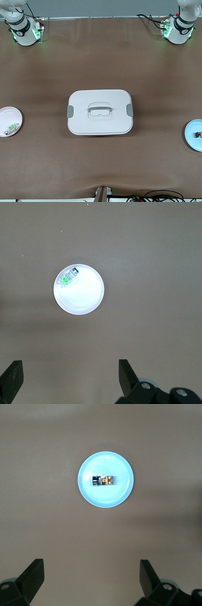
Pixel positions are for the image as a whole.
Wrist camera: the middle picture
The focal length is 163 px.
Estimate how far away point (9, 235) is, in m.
0.581
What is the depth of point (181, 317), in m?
0.624
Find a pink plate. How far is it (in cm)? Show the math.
Position in the image: (84, 298)
Opposite edges: (61, 271), (96, 307)
Apparent span = √((96 − 61)² + (307 − 271)²) = 50 px
Physical span ≈ 18.5 cm
Distance = focal length × physical span / apparent span = 163 × 18.5 / 50 = 60.3 cm
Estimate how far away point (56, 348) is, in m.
0.644
